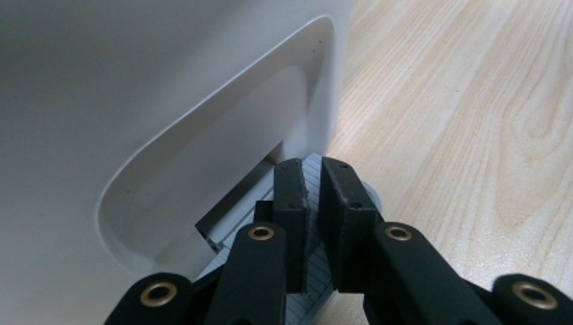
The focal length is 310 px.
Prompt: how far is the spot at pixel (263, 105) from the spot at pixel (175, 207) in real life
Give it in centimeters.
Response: around 3.8 centimeters

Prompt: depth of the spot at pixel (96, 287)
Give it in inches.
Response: around 2.6 inches

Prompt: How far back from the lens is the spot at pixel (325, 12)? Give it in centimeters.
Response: around 7.5 centimeters

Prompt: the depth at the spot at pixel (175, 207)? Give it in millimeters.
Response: around 82 millimeters

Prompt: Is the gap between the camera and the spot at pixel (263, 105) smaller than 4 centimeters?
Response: no

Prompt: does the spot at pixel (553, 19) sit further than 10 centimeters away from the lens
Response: yes

